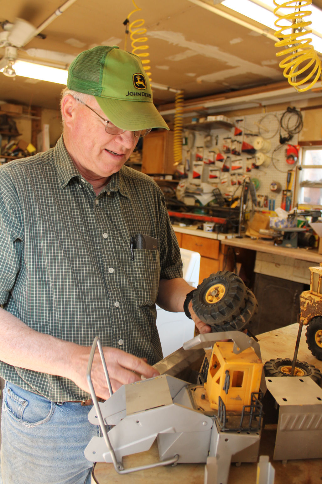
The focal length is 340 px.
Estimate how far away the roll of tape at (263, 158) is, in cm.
454.3
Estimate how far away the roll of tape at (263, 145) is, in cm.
450.0
